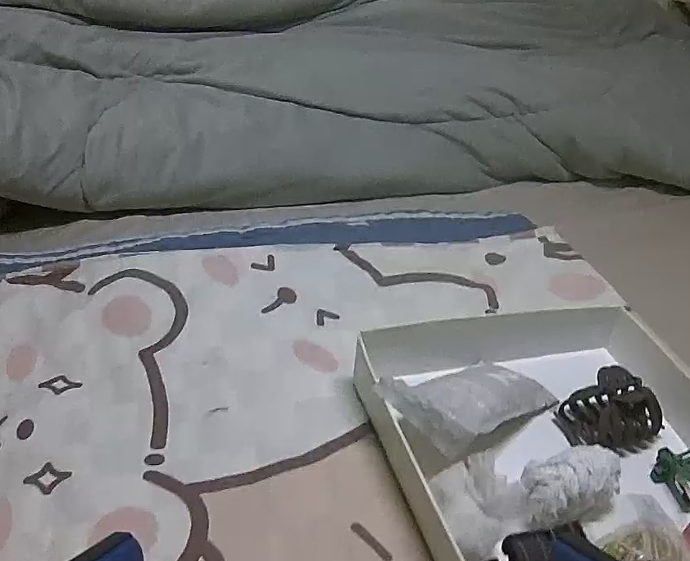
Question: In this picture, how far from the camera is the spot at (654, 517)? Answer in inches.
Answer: About 14.4in

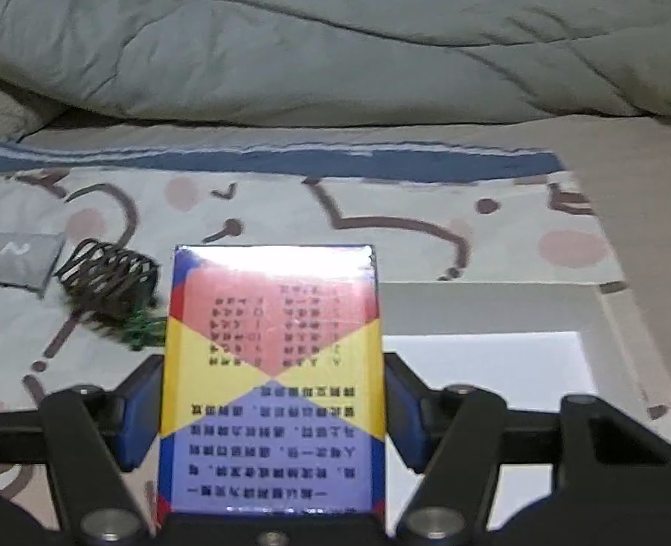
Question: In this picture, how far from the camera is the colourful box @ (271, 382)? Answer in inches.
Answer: About 5.0in

